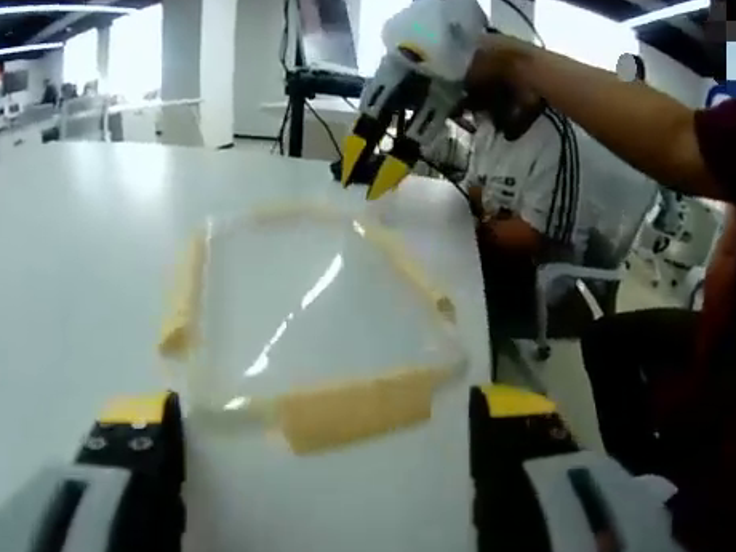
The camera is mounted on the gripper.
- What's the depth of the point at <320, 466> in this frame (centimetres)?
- 12.0 centimetres
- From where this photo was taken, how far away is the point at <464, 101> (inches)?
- 10.6 inches
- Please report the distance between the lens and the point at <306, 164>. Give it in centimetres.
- 53.3 centimetres
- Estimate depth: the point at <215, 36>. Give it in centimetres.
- 313.0 centimetres
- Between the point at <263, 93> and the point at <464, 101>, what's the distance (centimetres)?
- 513.5 centimetres
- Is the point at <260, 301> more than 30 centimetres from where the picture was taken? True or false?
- False
